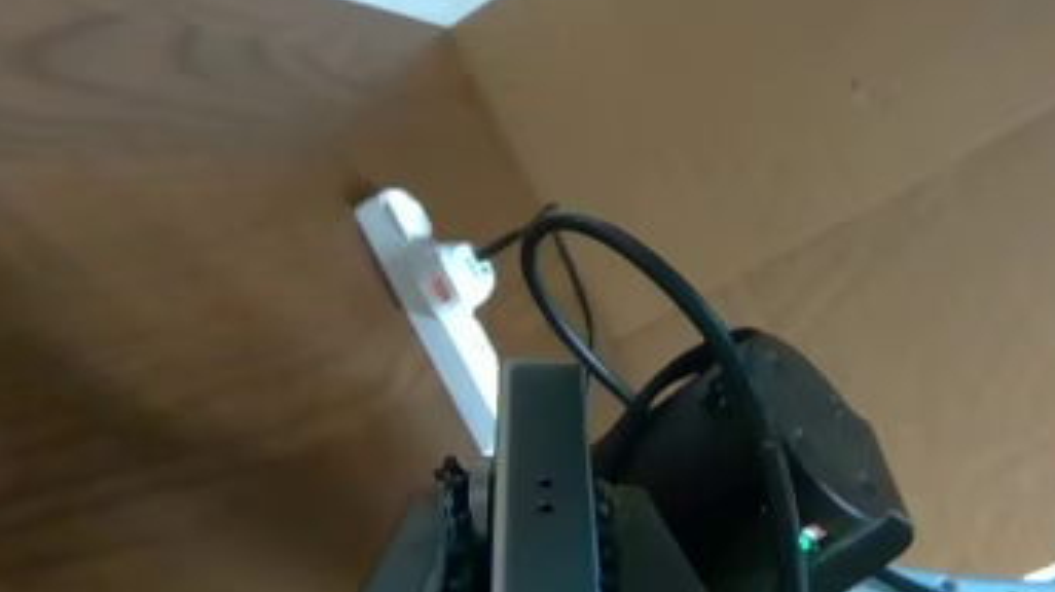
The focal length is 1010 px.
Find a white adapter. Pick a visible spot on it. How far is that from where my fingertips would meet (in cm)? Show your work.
Where the fingertips would meet: pixel (552, 542), depth ≈ 9.5 cm
White adapter: pixel (436, 272), depth ≈ 72.5 cm
Ahead = object depth - fingertip depth = 72.5 - 9.5 = 63.0 cm
Right of the fingertips ≈ -9.0 cm
Down from the fingertips ≈ 2.8 cm
Total distance = √(ahead² + right² + down²) = √(63.0² + (-9.0)² + 2.8²) = 63.7 cm
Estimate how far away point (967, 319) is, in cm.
103.4
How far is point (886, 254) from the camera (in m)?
1.061
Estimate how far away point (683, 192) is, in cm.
112.7
